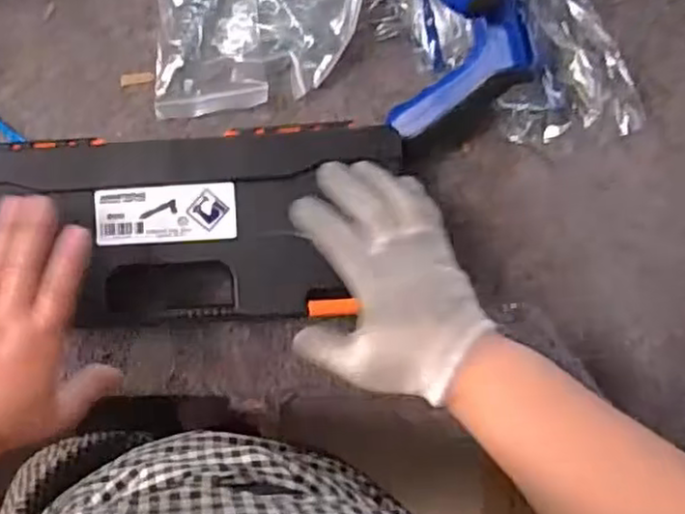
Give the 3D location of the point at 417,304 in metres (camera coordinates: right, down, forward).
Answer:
(0.040, 0.030, 0.454)

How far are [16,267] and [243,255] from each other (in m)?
0.16

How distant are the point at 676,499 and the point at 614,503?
2.6cm

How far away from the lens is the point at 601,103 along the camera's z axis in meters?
0.60

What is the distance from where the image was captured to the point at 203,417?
1243mm

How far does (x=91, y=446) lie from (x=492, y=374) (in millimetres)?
394

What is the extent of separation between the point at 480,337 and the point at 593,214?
184mm

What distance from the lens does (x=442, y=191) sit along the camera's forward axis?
597mm

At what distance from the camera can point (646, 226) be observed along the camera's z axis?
0.61 m

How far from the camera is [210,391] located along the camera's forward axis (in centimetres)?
53.9

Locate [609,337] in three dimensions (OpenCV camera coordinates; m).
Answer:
(0.190, 0.062, 0.597)

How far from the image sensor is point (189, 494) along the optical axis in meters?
0.30

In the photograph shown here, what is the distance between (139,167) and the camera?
50.4 cm

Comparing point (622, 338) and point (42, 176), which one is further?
point (622, 338)

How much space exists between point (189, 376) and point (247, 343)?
5.2 cm

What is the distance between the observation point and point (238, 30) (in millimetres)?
553

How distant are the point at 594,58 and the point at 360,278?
266mm

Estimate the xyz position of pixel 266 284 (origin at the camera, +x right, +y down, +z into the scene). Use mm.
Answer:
(-58, 20, 505)

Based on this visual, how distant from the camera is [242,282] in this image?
50.2 centimetres
